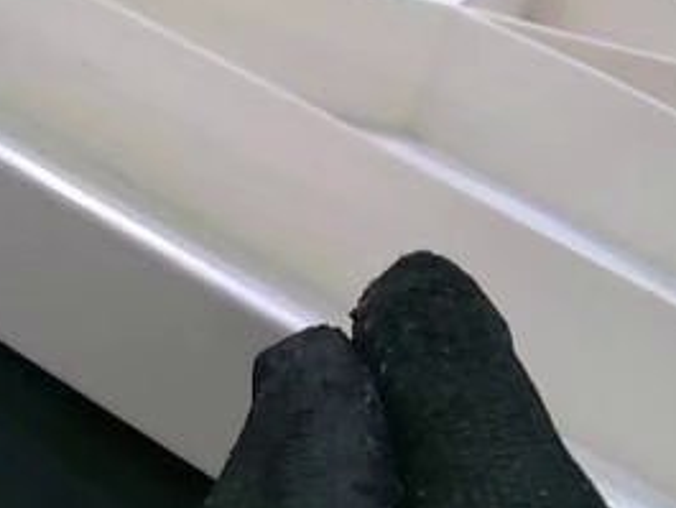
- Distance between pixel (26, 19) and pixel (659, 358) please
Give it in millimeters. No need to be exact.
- 118 millimeters
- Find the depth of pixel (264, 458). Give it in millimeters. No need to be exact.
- 70 millimeters
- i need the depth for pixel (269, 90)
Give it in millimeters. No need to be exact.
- 163 millimeters
